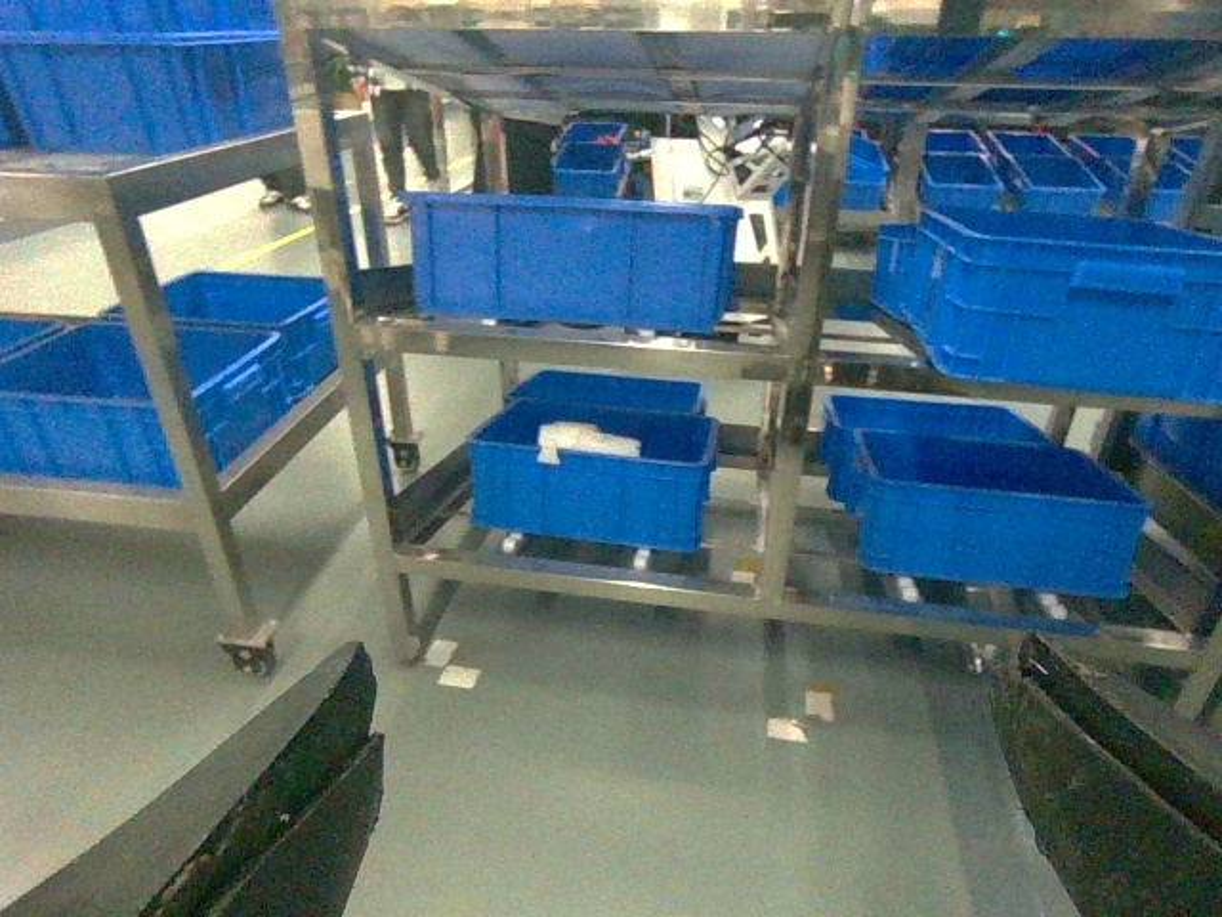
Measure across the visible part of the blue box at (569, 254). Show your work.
Physical size ~ 16.6 cm
Endpoints: (566, 322), (573, 202)
Apparent size = sqrt((573 - 566)**2 + (322 - 202)**2) = 120 px
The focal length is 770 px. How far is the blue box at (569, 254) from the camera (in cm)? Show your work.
Depth = focal length * physical size / apparent size = 770 * 16.6 / 120 = 106.5 cm
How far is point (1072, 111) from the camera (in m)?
1.252
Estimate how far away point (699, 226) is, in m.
1.042
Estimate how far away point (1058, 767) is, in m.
0.090
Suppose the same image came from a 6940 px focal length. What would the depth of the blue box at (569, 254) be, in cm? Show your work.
Depth = focal length * physical size / apparent size = 6940 * 16.6 / 120 = 960.0 cm
